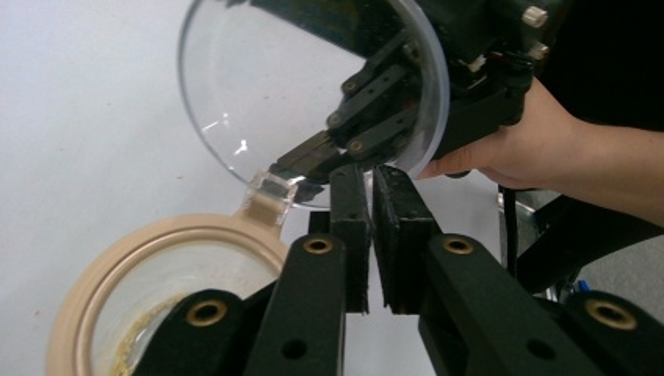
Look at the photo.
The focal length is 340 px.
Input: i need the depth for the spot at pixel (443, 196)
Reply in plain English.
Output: The range from the camera to the spot at pixel (443, 196) is 12.2 in.
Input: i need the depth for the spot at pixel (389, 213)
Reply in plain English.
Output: The range from the camera to the spot at pixel (389, 213) is 3.2 in.
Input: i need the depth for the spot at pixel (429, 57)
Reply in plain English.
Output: The range from the camera to the spot at pixel (429, 57) is 3.5 in.
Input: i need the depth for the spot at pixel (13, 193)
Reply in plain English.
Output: The range from the camera to the spot at pixel (13, 193) is 7.6 in.
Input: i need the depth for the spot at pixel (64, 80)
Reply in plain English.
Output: The range from the camera to the spot at pixel (64, 80) is 9.7 in.
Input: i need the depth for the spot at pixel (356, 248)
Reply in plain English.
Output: The range from the camera to the spot at pixel (356, 248) is 3.2 in.
